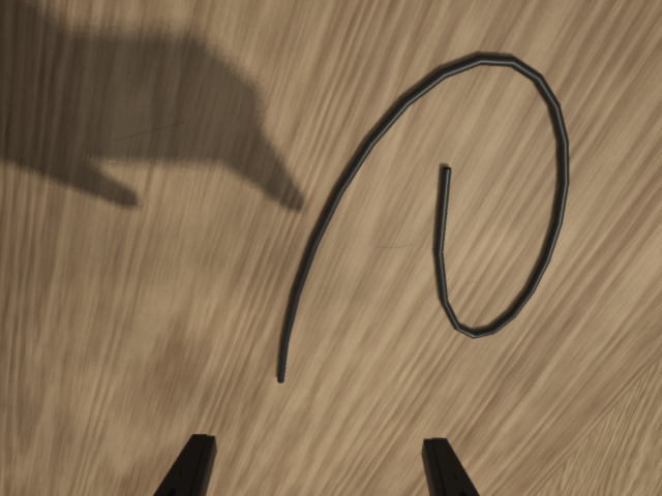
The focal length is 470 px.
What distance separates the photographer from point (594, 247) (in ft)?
0.699

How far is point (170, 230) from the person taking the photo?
8.18 inches

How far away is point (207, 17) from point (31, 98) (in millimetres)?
77

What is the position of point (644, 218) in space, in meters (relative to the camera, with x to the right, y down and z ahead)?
(0.139, -0.013, 0.207)

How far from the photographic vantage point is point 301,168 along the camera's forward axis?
19.5 cm

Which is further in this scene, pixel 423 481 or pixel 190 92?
pixel 423 481

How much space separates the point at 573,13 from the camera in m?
0.170

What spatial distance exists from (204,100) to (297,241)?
0.230 ft

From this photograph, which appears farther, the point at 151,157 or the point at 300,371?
the point at 300,371

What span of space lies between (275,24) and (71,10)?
0.240ft

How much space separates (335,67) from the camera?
0.582 ft

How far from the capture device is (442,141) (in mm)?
190

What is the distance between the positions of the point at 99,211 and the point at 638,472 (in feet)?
1.101

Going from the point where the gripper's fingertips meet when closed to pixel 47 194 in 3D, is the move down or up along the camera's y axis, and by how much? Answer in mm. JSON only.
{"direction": "up", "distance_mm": 79}

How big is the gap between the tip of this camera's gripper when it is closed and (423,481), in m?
0.182

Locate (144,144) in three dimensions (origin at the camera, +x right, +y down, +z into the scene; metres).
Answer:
(-0.076, -0.042, 0.190)

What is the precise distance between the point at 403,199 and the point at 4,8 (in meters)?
0.166

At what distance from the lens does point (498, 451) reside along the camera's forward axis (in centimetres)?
27.3

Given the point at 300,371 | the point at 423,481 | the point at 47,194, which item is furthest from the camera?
the point at 423,481

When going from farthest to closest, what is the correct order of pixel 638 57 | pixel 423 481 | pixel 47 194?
pixel 423 481 → pixel 47 194 → pixel 638 57

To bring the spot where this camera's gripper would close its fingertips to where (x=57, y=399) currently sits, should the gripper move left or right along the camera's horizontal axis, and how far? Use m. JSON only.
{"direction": "left", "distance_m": 0.144}

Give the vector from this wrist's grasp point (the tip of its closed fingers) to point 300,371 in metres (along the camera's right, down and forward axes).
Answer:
(-0.013, 0.008, 0.110)

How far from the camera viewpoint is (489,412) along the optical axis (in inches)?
10.20

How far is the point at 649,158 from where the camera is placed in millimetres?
194

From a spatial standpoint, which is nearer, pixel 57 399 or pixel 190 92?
pixel 190 92

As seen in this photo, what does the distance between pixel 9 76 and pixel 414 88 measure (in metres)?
0.155

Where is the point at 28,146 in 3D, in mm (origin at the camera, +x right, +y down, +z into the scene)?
(-123, -41, 190)
